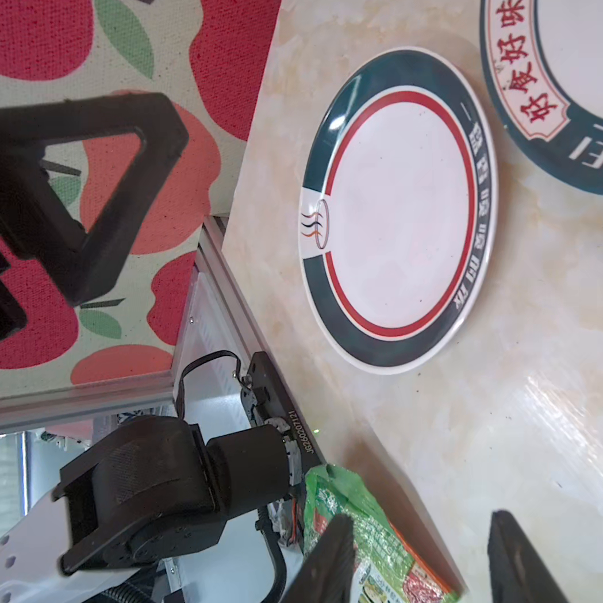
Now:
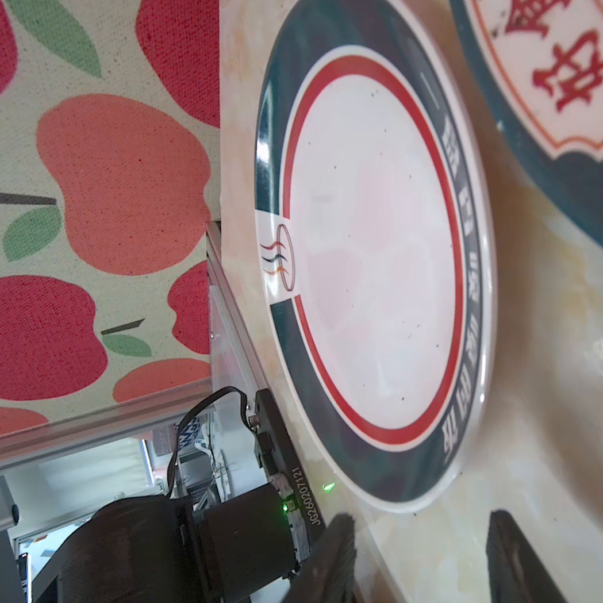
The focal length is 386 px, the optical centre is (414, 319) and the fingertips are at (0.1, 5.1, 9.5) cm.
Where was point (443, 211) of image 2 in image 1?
[463, 177]
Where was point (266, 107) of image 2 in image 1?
[327, 120]
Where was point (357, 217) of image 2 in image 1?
[393, 189]
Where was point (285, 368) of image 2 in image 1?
[312, 305]
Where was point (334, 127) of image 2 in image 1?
[384, 133]
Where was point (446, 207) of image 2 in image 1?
[466, 174]
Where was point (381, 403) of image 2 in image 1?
[400, 311]
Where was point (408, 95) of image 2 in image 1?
[447, 114]
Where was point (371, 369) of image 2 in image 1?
[392, 292]
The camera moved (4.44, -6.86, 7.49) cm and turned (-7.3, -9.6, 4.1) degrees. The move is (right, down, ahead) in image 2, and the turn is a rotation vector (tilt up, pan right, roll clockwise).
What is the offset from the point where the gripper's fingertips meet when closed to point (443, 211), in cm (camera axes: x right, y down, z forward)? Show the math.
Match in image 1: (463, 177)
Lens distortion: small, but non-square pixels can throw off triangulation
Depth by eye ≈ 11.1 cm
Right of the camera ≈ 0.8 cm
Down from the camera ≈ -2.9 cm
Offset = (right, down, depth) − fingertips = (0.8, -2.9, 11.1) − (0.1, 5.1, 9.5) = (0.7, -8.0, 1.6) cm
Between the fingers? no
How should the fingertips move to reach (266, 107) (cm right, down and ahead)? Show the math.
Match in image 1: (327, 120)
Lens distortion: small
With the camera's turn undone = (327, 120) rotated by (7.3, 9.6, -4.1) degrees = (373, 65)
Parallax in x = 373 − 266 = 107 px
Pixels from centre = 373 − 414 = -41 px
Depth = (focal length × move right − pixels from centre × move ahead) ÷ parallax = (386 × 4.44 − (-41) × 7.49) ÷ 107 = (1713.84 − (-307.09)) ÷ 107 = 2020.93 ÷ 107 = 18.9 cm
Right of the camera ≈ -7.3 cm
Down from the camera ≈ -9.6 cm
Offset = (right, down, depth) − fingertips = (-7.3, -9.6, 18.9) − (0.1, 5.1, 9.5) = (-7.4, -14.7, 9.4) cm
Between the fingers? no
